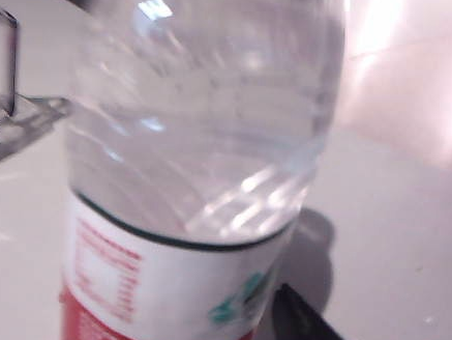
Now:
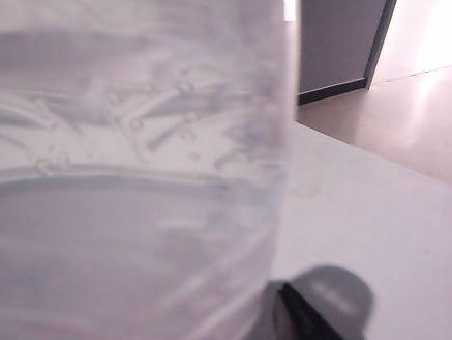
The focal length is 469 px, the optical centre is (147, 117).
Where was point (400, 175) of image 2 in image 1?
[351, 139]
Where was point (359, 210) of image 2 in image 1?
[320, 166]
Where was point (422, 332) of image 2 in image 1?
[371, 253]
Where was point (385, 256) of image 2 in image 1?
[341, 200]
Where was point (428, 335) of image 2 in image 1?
[376, 255]
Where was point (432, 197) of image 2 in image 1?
[376, 156]
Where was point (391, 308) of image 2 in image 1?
[348, 236]
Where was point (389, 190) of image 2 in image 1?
[343, 150]
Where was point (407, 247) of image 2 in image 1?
[358, 193]
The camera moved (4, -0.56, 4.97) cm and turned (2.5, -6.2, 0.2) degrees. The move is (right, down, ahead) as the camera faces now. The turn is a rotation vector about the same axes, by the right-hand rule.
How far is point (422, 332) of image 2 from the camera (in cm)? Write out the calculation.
Same point in image 1: (371, 253)
Lens distortion: small
Without the rotation = (371, 253) rotated by (-2.5, 6.2, -0.2) degrees = (441, 284)
Parallax in y = 284 - 332 = -48 px
Pixels from centre = 284 - 117 = 167 px
Depth = (focal length × move down - pixels from centre × move ahead) / parallax = (469 × (-0.56) - 167 × 4.97) / (-48) = (-262.64 - 829.99) / (-48) = -1092.63 / (-48) = 22.8 cm
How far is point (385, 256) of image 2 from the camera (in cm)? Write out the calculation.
Same point in image 1: (341, 200)
Lens distortion: small
Without the rotation = (341, 200) rotated by (-2.5, 6.2, -0.2) degrees = (406, 226)
Parallax in y = 226 - 256 = -30 px
Pixels from centre = 226 - 117 = 109 px
Depth = (focal length × move down - pixels from centre × move ahead) / parallax = (469 × (-0.56) - 109 × 4.97) / (-30) = (-262.64 - 541.73) / (-30) = -804.37 / (-30) = 26.8 cm
